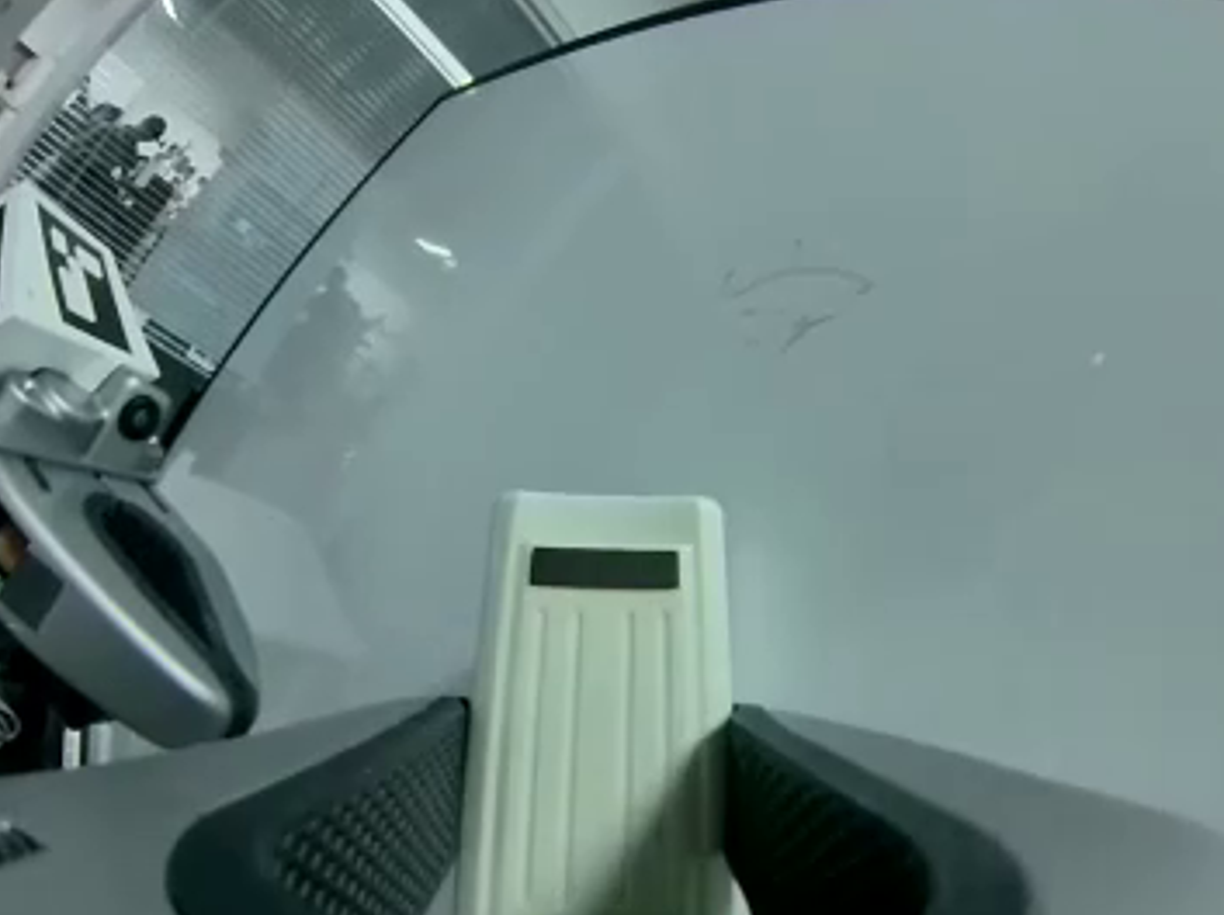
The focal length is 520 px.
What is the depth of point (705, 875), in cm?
9.6
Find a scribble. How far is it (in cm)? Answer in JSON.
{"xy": [802, 296], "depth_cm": 16.5}
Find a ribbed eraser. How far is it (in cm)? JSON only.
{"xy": [601, 715], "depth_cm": 10.7}
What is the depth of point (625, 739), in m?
0.10
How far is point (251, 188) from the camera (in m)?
1.12
